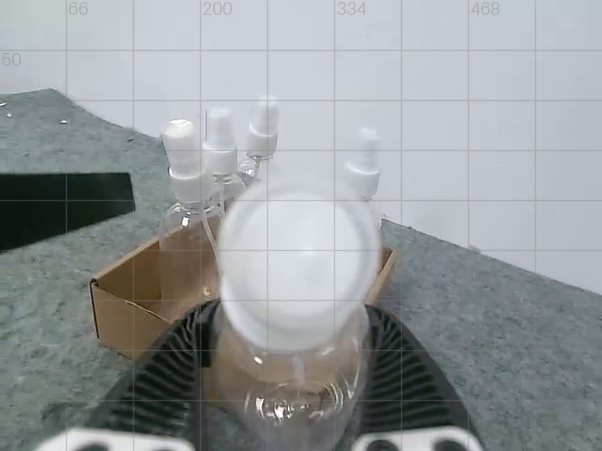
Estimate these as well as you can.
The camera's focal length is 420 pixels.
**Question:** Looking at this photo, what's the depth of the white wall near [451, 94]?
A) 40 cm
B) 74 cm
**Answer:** A

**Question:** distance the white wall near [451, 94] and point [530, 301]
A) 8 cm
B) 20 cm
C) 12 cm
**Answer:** B

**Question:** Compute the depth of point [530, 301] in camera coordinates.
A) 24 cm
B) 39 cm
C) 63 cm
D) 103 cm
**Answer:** B

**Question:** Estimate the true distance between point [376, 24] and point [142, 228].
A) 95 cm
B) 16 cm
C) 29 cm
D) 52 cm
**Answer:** C

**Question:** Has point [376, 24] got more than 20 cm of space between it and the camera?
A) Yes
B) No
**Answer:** A

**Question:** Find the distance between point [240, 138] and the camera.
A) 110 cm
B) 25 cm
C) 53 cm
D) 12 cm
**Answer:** C

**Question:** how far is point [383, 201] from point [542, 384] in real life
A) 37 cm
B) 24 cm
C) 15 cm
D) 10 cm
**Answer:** B

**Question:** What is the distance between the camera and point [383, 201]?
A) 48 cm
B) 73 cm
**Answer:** A

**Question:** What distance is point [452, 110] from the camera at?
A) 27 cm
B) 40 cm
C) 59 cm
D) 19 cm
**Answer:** B

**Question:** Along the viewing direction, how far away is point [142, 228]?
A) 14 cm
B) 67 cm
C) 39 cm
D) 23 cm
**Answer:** C

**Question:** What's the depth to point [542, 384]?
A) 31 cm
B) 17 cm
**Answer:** A

